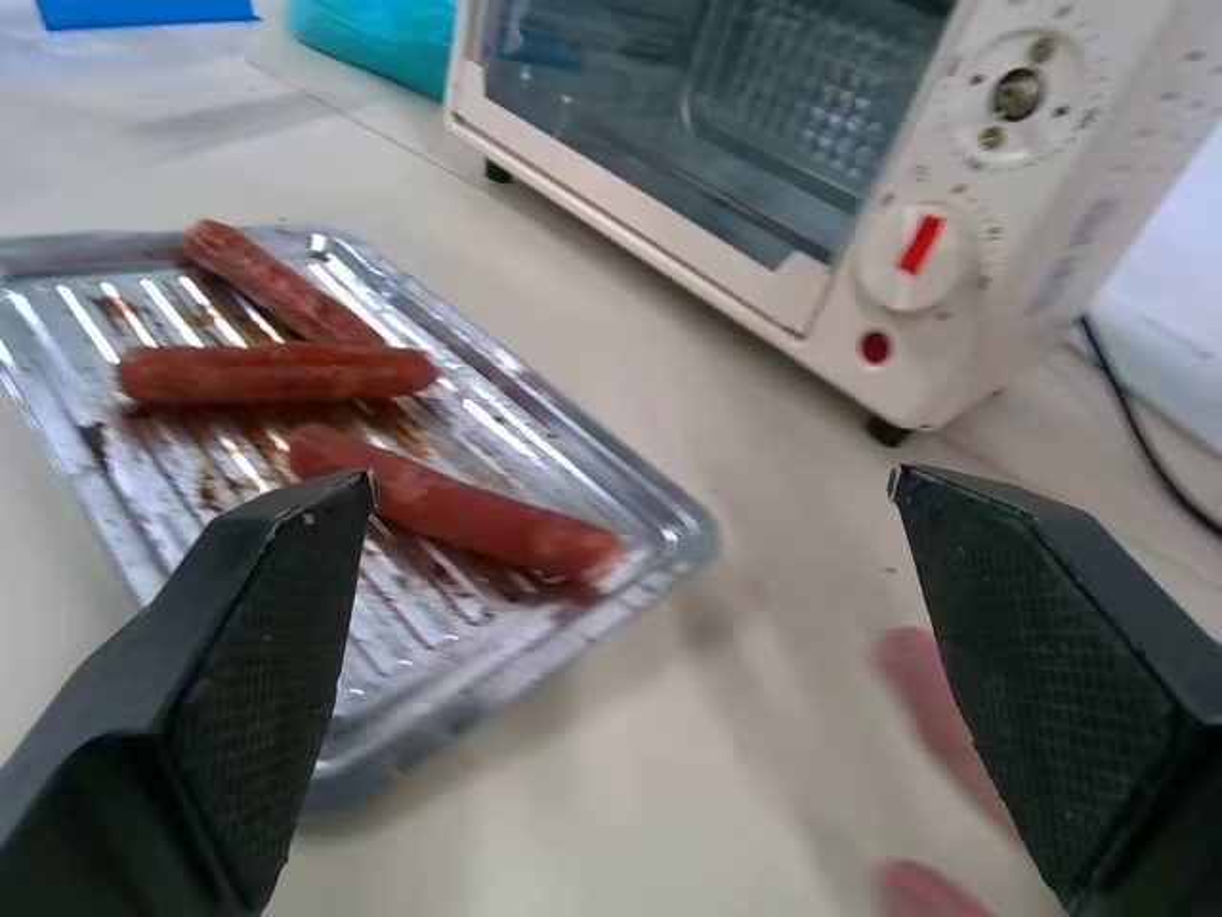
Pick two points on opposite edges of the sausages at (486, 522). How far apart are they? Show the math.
Real span ≈ 9.2 cm
Edge pixels: (291, 451), (612, 568)
Span in the image = sqrt((612 - 291)^2 + (568 - 451)^2) = 342 px
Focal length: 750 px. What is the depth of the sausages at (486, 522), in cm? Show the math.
Distance = focal length * real span / span in the image = 750 * 9.2 / 342 = 20.2 cm
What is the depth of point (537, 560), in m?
0.196
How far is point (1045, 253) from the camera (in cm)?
26.8
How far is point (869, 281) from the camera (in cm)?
29.3
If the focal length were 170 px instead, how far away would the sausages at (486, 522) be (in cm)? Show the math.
Distance = focal length * real span / span in the image = 170 * 9.2 / 342 = 4.6 cm
